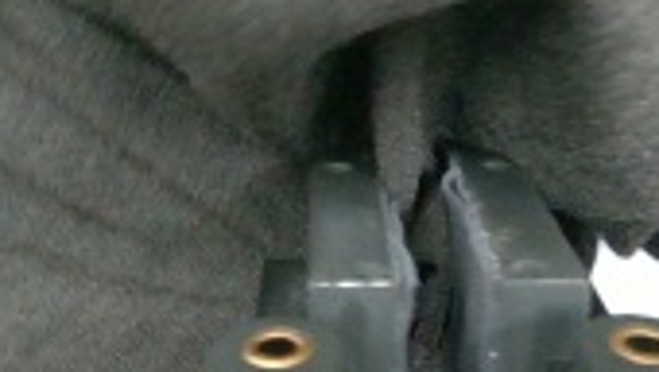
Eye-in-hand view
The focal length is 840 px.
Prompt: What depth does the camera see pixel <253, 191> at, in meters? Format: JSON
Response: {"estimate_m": 0.121}

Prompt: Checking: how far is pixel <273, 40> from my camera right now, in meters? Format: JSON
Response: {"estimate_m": 0.093}

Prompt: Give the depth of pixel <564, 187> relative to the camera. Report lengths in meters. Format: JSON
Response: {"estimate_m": 0.102}

